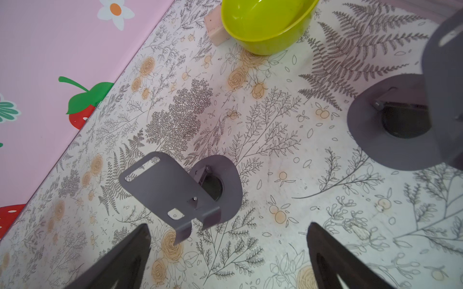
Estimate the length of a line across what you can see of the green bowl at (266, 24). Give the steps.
Actual size: about 9.3 cm
Edge pixels: (224, 27), (307, 27)
Size in the image = 307 - 224 = 83 px
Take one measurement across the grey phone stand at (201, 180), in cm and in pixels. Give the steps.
Actual size: about 10.9 cm
Edge pixels: (145, 206), (234, 166)
Size in the image = sqrt((234 - 145)^2 + (206 - 166)^2) = 98 px
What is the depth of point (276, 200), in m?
0.185
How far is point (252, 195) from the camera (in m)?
0.197
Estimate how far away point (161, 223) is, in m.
0.244
